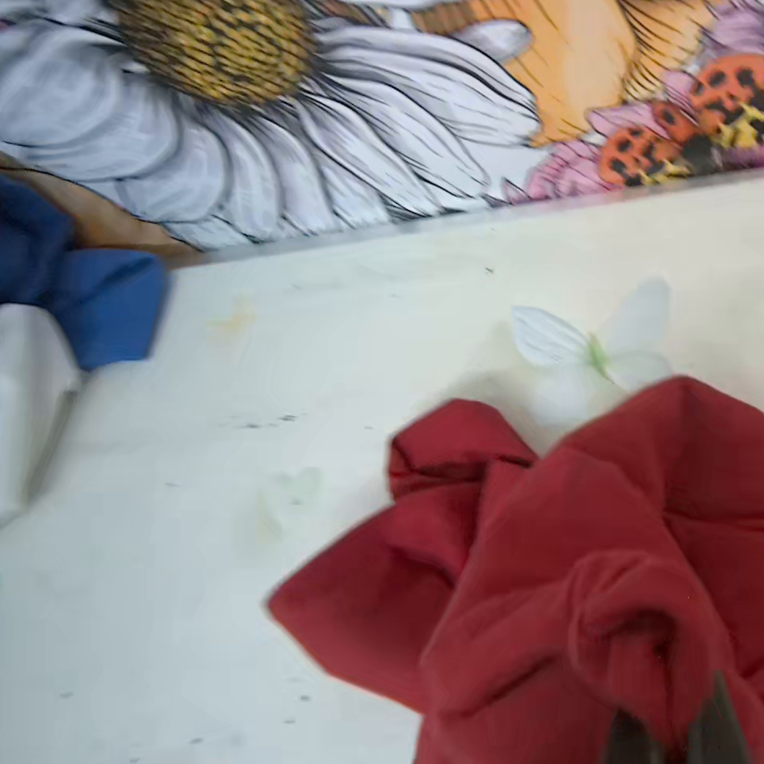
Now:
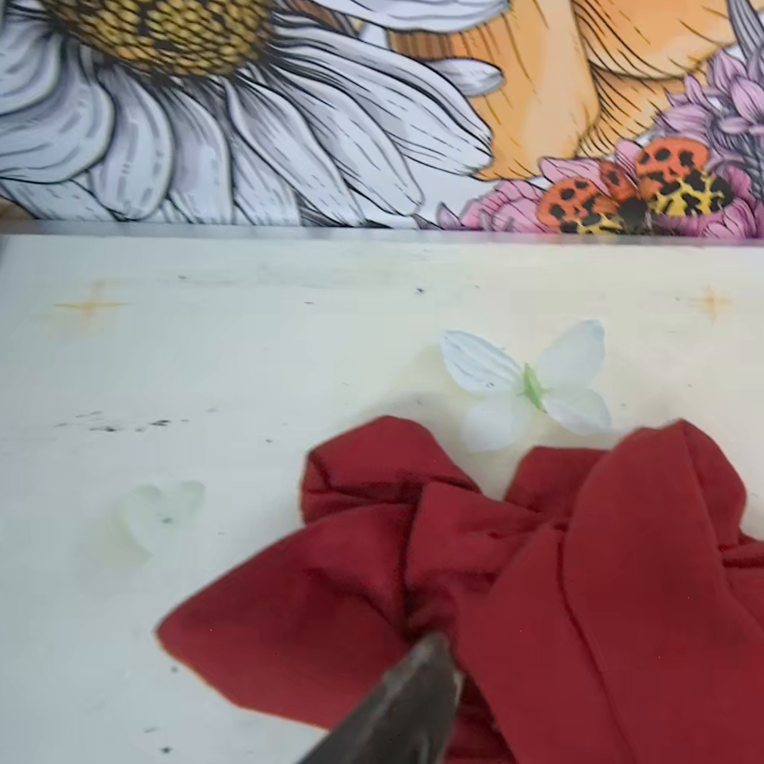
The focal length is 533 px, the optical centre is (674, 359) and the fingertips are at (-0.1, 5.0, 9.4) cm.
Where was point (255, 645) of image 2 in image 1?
[342, 619]
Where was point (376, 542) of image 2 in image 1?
[446, 520]
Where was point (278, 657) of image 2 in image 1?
[362, 630]
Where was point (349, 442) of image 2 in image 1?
[424, 427]
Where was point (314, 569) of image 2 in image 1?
[393, 547]
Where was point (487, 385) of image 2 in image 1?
[554, 358]
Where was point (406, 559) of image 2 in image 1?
[474, 535]
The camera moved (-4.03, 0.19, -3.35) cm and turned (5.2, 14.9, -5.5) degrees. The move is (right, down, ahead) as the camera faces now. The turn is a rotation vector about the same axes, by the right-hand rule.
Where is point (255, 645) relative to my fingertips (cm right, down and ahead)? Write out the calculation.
Same point in image 1: (342, 619)
Lens distortion: small
Corrected for the turn = (342, 619) rotated by (-5.2, -14.9, 5.5) degrees = (39, 708)
Disparity in x = 39 - 255 = -216 px
Pixels from centre = 39 - 674 = -635 px
Depth = (focal length * move right - pixels from centre * move ahead) / disparity = (533 * (-4.03) - (-635) * (-3.35)) / (-216) = (-2147.99 - 2127.25) / (-216) = -4275.24 / (-216) = 19.8 cm
Right of the camera: about -15.6 cm
Down from the camera: about 9.9 cm
From the fingertips = (right, down, depth) - fingertips = (-15.6, 9.9, 19.8) - (-0.1, 5.0, 9.4) = (-15.5, 4.9, 10.4) cm
Would closing now pinch that exact spot? no
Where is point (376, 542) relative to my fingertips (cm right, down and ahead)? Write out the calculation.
Same point in image 1: (446, 520)
Lens distortion: small
Corrected for the turn = (446, 520) rotated by (-5.2, -14.9, 5.5) degrees = (223, 573)
Disparity in x = 223 - 376 = -153 px
Pixels from centre = 223 - 674 = -451 px
Depth = (focal length * move right - pixels from centre * move ahead) / disparity = (533 * (-4.03) - (-451) * (-3.35)) / (-153) = (-2147.99 - 1510.85) / (-153) = -3658.84 / (-153) = 23.9 cm
Right of the camera: about -13.3 cm
Down from the camera: about 7.6 cm
From the fingertips = (right, down, depth) - fingertips = (-13.3, 7.6, 23.9) - (-0.1, 5.0, 9.4) = (-13.2, 2.6, 14.5) cm
Would closing now pinch that exact spot? no
